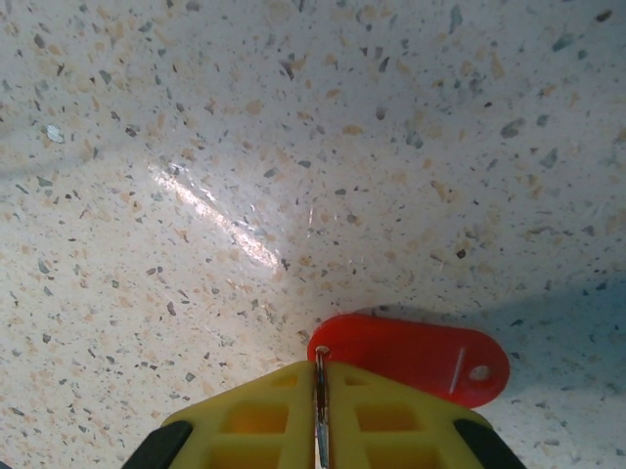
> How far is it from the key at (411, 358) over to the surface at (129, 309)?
7.7cm
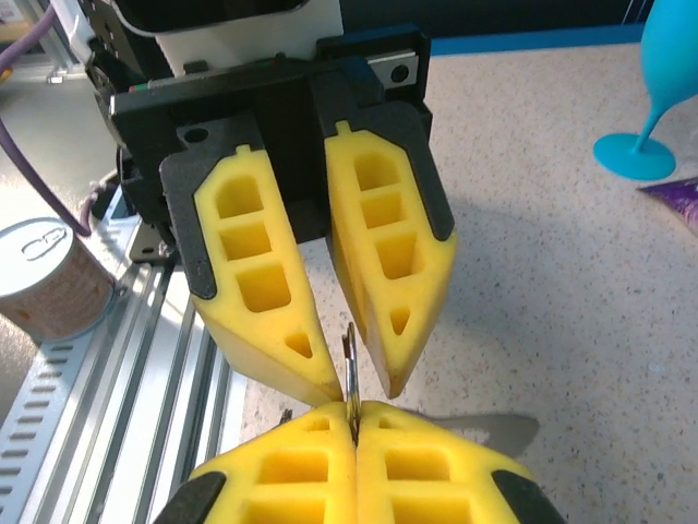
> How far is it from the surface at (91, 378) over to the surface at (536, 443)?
30.9cm
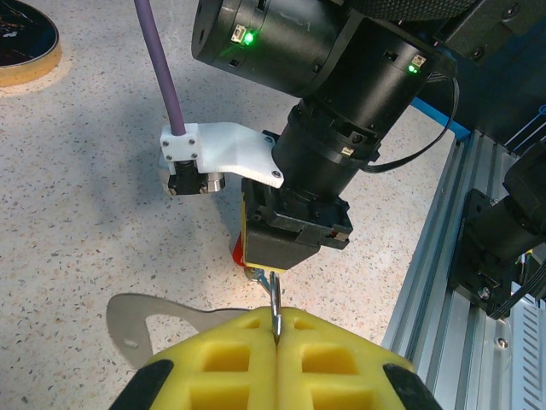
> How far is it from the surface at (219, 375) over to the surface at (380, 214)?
36.2cm
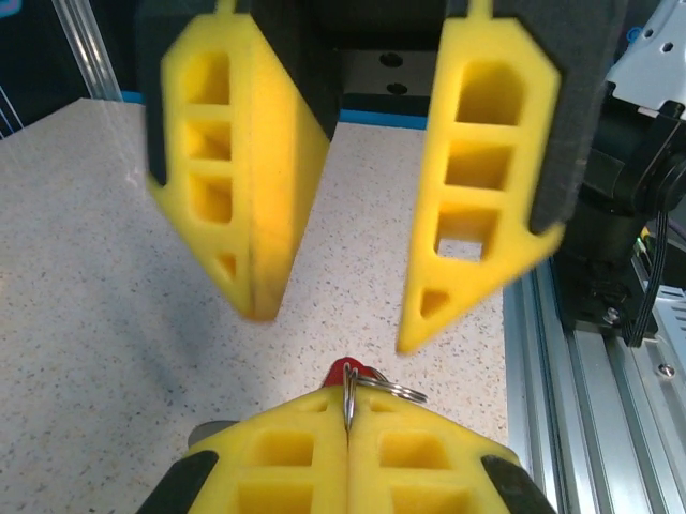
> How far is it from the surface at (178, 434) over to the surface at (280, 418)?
23.8cm
